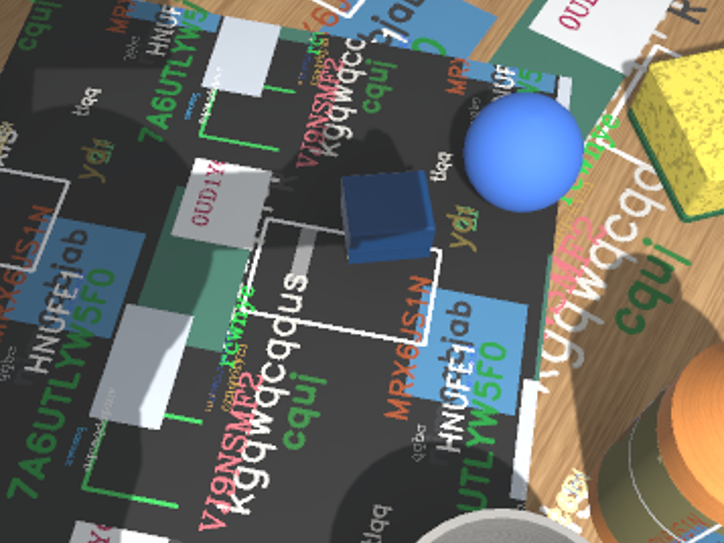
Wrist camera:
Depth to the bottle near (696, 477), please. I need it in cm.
about 28.6 cm
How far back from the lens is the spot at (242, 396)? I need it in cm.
about 40.2 cm
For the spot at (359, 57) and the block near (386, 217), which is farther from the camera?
the spot at (359, 57)
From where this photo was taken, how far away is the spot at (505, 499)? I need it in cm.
about 38.5 cm
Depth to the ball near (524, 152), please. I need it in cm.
about 40.8 cm
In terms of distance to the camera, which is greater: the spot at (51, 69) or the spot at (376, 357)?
the spot at (51, 69)
